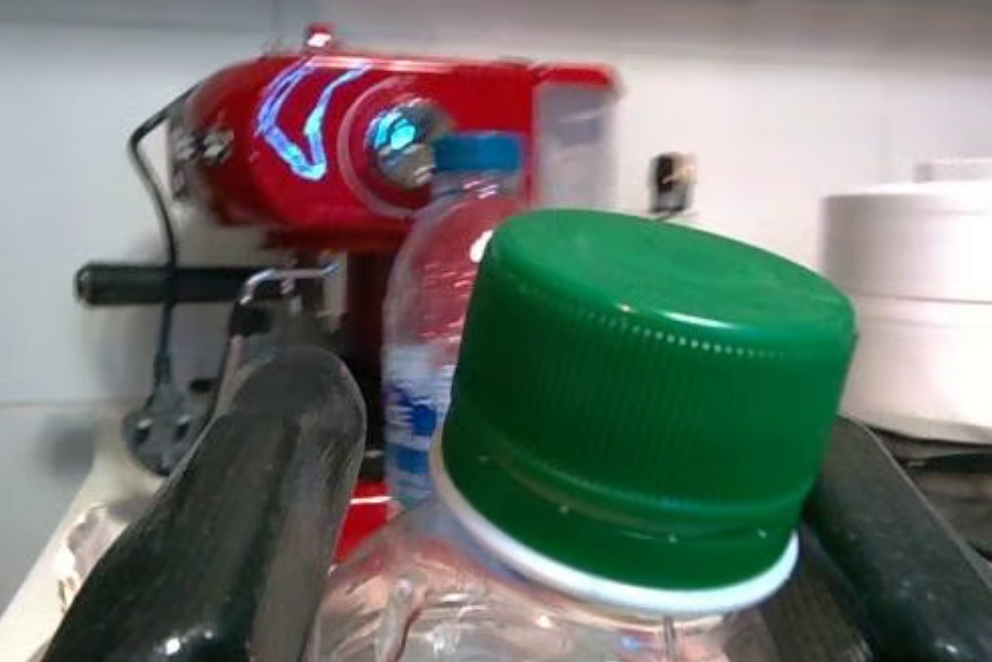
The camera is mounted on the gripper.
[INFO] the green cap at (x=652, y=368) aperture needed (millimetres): 29
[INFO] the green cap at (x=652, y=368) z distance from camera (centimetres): 5.7
